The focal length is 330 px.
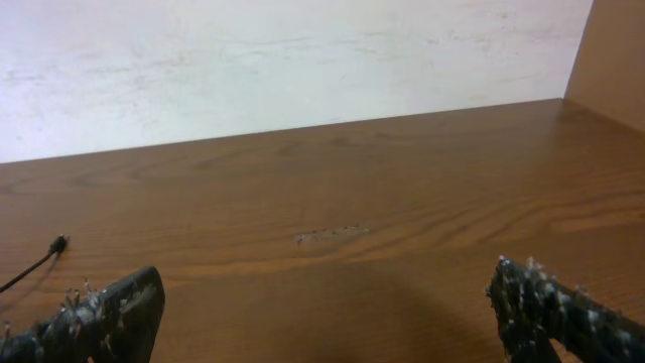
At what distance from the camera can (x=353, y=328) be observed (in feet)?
0.865

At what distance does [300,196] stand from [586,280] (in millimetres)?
301

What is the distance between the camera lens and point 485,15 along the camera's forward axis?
53.7 centimetres

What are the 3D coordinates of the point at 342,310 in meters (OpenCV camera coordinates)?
(0.019, 0.111, 0.278)

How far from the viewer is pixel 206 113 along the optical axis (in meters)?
0.580

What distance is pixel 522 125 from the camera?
21.31 inches

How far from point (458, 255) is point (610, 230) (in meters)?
0.161

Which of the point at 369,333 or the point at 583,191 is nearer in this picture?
the point at 369,333

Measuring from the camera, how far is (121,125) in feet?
1.898

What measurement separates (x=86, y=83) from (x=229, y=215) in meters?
0.368

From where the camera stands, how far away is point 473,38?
555mm

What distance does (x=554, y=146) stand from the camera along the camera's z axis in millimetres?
475

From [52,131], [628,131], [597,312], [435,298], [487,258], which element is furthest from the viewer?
[52,131]

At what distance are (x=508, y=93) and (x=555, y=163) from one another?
0.743ft

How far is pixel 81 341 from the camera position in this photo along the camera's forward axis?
0.064 meters

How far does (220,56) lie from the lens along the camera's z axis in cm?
53.4

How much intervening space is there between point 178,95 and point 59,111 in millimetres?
206

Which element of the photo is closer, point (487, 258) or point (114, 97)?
point (487, 258)

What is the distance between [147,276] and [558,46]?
0.726 metres

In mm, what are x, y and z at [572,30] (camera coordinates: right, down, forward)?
(440, -259, 562)

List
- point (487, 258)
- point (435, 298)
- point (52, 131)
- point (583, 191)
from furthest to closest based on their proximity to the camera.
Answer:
1. point (52, 131)
2. point (583, 191)
3. point (487, 258)
4. point (435, 298)

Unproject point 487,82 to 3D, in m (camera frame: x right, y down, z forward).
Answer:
(0.308, -0.180, 0.597)

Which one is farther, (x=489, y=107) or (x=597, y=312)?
(x=489, y=107)
